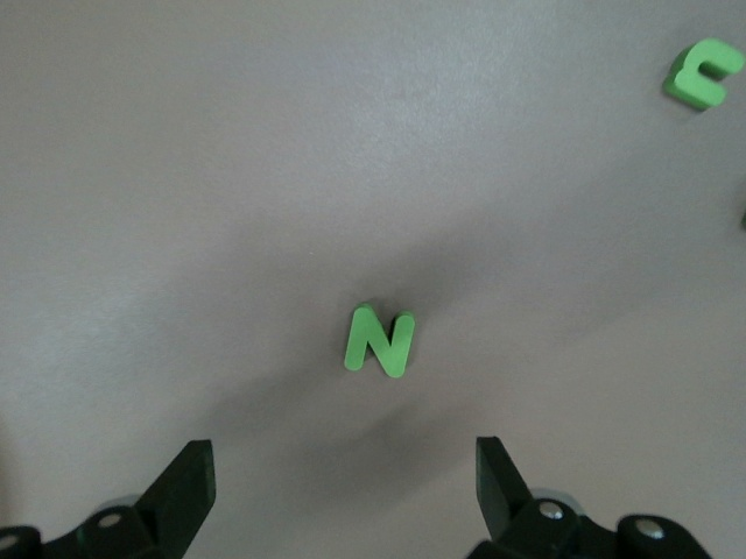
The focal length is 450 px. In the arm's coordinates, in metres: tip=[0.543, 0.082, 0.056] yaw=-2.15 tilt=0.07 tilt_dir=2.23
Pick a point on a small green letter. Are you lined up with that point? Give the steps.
Small green letter: at (366, 332)
Going straight down, the gripper lands at: (355, 378)
Error right in the picture ≈ 0.006 m
Error up in the picture ≈ 0.025 m
Picture right, in the arm's axes = (cos(yaw), sin(yaw)) = (cos(-2.15), sin(-2.15)) = (-0.547, -0.837)
Picture up, in the arm's axes = (-sin(yaw), cos(yaw)) = (0.837, -0.547)
Move = error right · picture right + error up · picture up = 0.006 · (-0.547, -0.837) + 0.025 · (0.837, -0.547) = (0.018, -0.019) m
Target = tip + move = (0.543, 0.082) + (0.018, -0.019) = (0.561, 0.063) m
Length of the move = √(0.018² + (-0.019)²) = 0.026 m
Lined up (within 0.02 m)? 0.026 ≥ 0.02, so no
